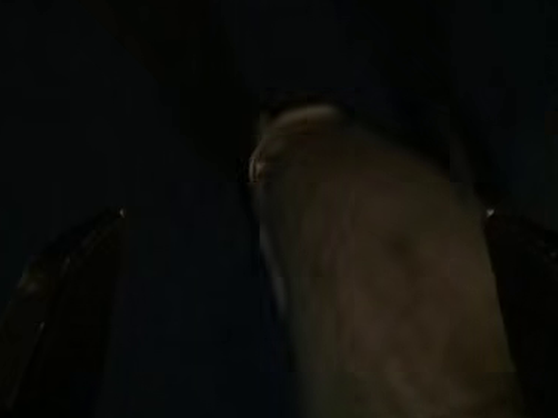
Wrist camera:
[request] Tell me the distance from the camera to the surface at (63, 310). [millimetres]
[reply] Around 78 mm
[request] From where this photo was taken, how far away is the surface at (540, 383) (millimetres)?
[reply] Around 92 mm
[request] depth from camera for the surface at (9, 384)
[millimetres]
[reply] Around 68 mm
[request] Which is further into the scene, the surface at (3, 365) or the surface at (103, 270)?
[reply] The surface at (103, 270)
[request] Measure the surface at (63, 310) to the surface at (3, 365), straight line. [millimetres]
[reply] Around 10 mm
